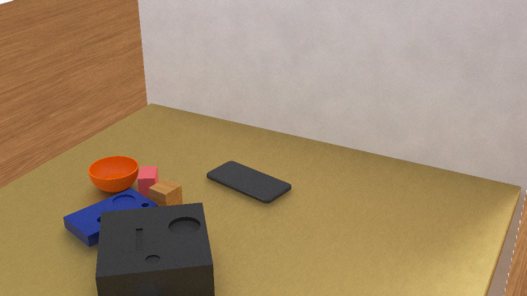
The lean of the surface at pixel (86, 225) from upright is 90 degrees.
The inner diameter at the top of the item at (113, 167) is 3.4 in.
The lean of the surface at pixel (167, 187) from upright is 89 degrees.
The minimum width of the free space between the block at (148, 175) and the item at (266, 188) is 3.5 in.
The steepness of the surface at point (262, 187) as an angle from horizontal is 0 degrees.
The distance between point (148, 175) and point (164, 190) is 2.6 in.
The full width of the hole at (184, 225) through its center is 1.9 in.
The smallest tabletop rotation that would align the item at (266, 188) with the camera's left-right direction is 40 degrees.
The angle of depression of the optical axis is 27 degrees.
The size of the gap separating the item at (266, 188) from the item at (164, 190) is 3.7 in.
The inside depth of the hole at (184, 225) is 0.3 in.
